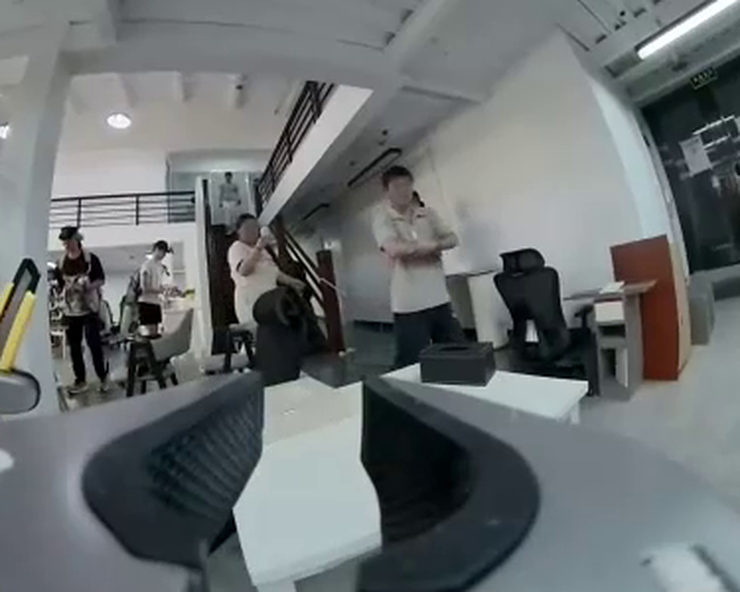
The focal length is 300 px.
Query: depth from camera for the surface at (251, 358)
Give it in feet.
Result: 5 feet
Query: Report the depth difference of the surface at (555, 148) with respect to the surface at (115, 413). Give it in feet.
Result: 7 feet
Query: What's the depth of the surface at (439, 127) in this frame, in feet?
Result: 11 feet
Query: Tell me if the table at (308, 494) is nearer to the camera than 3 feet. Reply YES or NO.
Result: YES
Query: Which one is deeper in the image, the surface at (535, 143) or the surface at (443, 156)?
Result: the surface at (443, 156)
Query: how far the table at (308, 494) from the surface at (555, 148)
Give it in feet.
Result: 10 feet
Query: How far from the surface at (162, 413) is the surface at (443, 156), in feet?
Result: 12 feet
